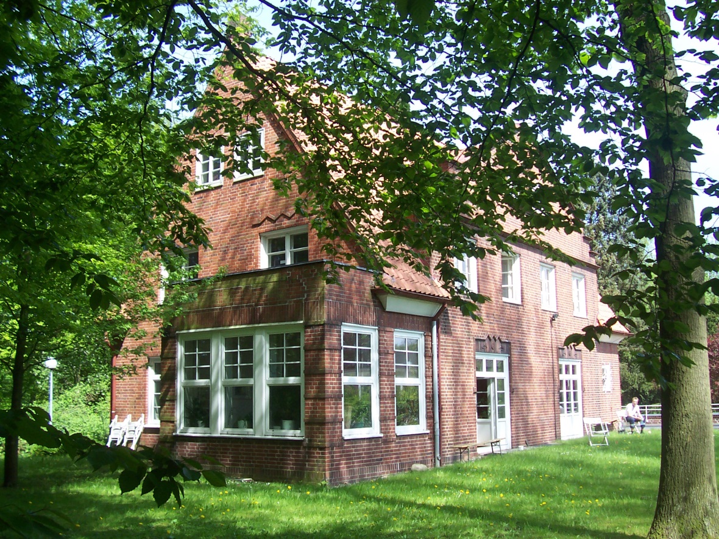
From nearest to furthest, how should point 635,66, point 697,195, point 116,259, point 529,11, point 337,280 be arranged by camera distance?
point 697,195
point 529,11
point 635,66
point 337,280
point 116,259

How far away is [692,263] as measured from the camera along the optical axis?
4.94m

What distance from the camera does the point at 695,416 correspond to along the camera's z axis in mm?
7812

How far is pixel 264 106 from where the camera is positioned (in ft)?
29.3

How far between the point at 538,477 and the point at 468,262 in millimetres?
6315

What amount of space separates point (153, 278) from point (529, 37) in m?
10.8

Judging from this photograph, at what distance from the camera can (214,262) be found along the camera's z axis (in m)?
16.6

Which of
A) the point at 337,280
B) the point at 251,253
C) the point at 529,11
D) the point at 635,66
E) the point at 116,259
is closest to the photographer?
the point at 529,11

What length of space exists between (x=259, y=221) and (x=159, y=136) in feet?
14.6

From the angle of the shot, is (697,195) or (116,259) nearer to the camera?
(697,195)

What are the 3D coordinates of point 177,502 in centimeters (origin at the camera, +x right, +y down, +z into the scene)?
(-76, 97, 286)

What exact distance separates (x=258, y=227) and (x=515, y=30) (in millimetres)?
10271

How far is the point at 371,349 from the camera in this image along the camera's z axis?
14312mm

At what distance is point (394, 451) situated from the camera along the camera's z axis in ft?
47.2

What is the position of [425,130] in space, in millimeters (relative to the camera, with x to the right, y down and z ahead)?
(734, -1556, 7695)

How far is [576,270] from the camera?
2439 centimetres

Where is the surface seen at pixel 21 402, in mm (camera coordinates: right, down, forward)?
(-6313, 2489, 12812)

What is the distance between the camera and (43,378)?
15.0 meters

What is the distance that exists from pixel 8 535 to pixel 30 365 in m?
11.1

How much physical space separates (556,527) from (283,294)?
6983 mm

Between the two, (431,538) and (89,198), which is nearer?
(431,538)

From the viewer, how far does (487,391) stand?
18.6 metres

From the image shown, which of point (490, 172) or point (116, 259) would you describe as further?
point (116, 259)
